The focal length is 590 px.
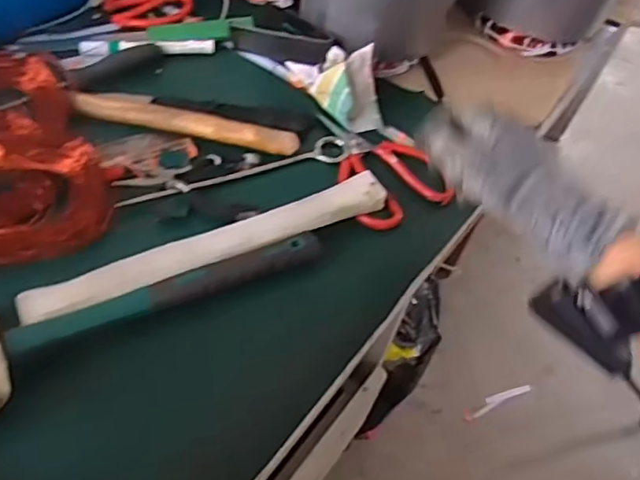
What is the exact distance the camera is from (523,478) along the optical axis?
3.845ft

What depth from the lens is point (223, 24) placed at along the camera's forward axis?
25.16 inches

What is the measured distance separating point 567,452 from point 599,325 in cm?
88.6

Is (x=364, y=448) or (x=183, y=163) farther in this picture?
(x=364, y=448)

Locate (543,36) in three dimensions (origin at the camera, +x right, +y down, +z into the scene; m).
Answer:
(0.257, -0.235, 0.696)

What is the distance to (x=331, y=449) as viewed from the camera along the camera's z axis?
0.782 metres

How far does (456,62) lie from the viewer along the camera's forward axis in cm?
68.3

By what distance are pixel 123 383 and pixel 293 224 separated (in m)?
0.179

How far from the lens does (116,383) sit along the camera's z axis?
0.439m

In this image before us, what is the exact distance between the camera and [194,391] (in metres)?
0.459

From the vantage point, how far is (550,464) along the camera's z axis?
1.162 meters

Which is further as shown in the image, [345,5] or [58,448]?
[345,5]

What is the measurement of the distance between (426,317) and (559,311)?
572mm

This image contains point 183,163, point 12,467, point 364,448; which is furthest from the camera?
point 364,448

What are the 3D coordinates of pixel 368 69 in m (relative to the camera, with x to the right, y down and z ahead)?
(0.047, -0.169, 0.588)

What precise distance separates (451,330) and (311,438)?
54.8cm

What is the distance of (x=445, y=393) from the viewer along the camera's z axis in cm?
124.0

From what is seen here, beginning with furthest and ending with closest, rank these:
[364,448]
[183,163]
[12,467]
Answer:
1. [364,448]
2. [183,163]
3. [12,467]

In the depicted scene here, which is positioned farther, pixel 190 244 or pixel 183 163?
pixel 183 163

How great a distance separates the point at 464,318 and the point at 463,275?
0.293 ft

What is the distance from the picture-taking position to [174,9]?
2.253ft

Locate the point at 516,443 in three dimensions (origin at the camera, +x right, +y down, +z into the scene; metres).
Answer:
(0.379, 0.395, 1.202)

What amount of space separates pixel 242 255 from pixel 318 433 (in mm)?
414
